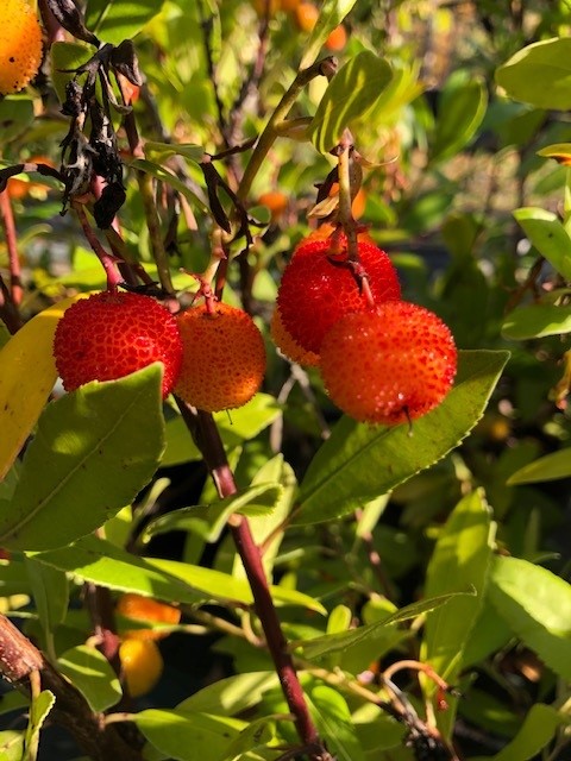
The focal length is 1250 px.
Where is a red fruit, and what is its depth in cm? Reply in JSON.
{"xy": [388, 363], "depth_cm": 19.0}
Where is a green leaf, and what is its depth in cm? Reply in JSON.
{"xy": [457, 576], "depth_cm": 26.5}
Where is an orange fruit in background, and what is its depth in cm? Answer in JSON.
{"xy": [219, 357], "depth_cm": 20.7}
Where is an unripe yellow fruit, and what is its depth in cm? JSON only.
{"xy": [140, 665], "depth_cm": 29.8}
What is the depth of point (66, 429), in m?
0.195
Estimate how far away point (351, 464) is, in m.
0.241
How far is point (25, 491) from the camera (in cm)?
20.8
